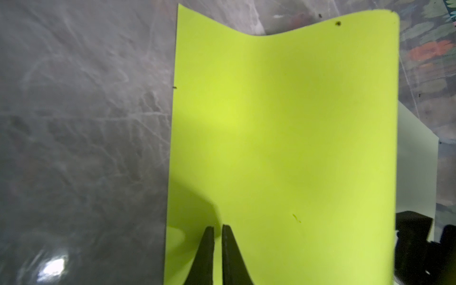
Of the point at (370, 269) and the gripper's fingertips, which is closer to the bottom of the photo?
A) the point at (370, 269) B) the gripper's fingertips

A)

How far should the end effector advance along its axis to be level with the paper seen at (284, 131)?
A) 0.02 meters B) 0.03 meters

B)

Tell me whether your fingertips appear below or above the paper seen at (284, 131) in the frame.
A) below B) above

A)

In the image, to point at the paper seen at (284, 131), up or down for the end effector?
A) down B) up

B)

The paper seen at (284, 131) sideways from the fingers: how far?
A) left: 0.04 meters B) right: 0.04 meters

B)

